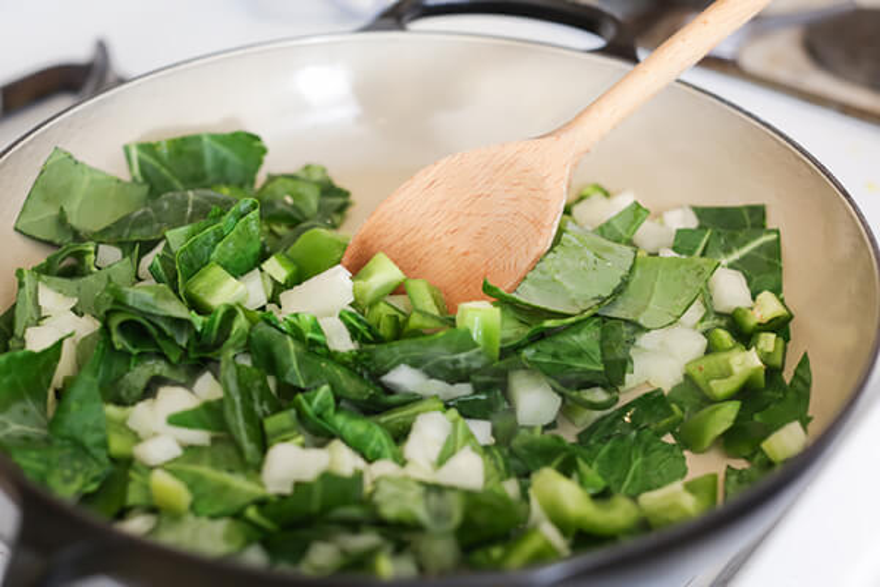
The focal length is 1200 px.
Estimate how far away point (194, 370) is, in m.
0.345
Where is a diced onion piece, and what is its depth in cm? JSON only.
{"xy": [320, 294], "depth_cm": 35.5}
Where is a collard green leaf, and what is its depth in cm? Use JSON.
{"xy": [317, 370], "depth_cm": 33.2}
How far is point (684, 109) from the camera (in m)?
0.414
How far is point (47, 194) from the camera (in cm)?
38.5
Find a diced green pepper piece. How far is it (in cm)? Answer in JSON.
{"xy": [581, 507], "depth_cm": 29.7}
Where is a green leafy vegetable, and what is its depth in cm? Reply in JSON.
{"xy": [195, 162], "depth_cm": 41.8}
